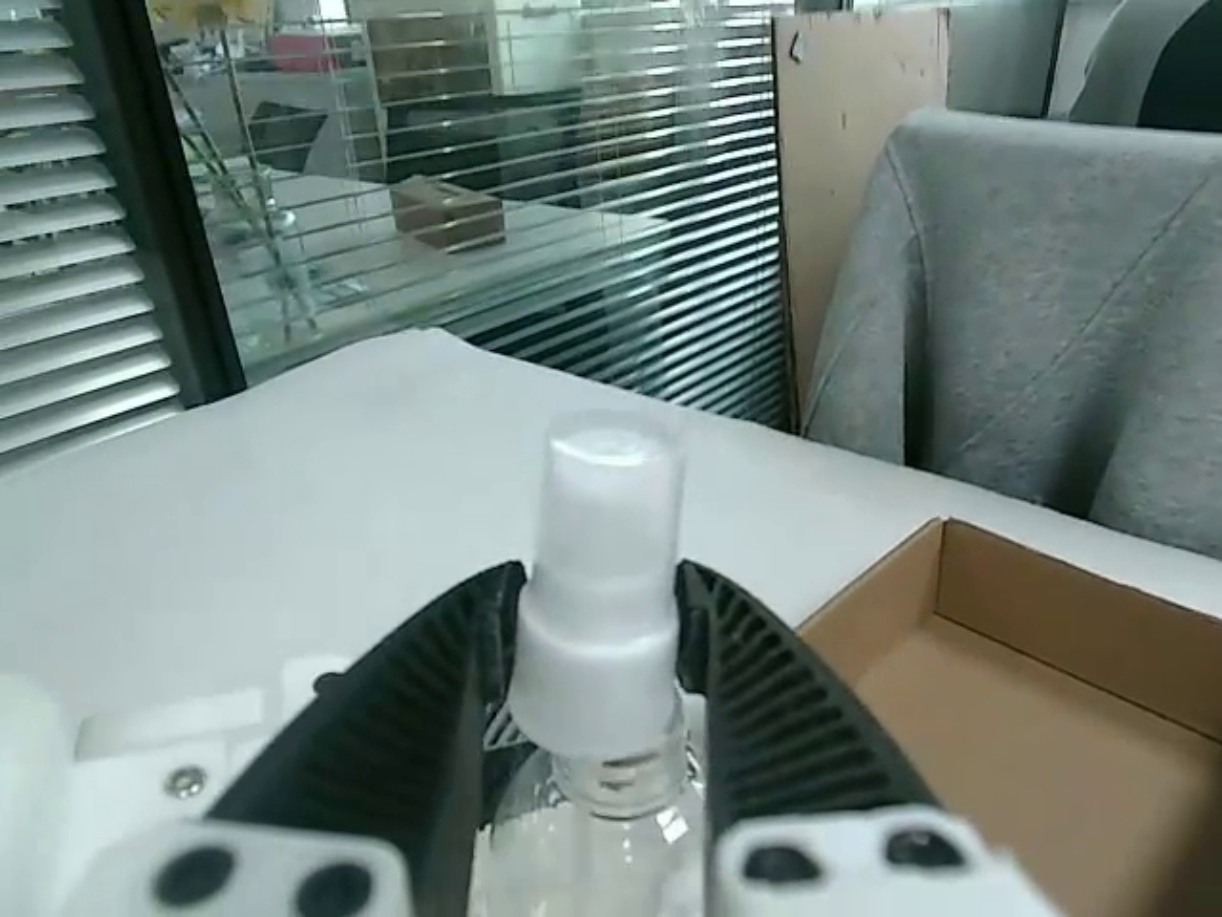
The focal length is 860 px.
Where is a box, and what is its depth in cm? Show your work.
Position in the image: (1051, 696)
Edge pixels: (970, 816), (1161, 600)
Apparent size = sqrt((1161 - 970)^2 + (816 - 600)^2) = 288 px
Actual size: about 11.2 cm
Depth = focal length * actual size / apparent size = 860 * 11.2 / 288 = 33.4 cm
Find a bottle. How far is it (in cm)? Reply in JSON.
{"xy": [600, 816], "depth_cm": 14.4}
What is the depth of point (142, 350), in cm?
66.9
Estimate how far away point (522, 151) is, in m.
0.941
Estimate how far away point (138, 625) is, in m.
0.443
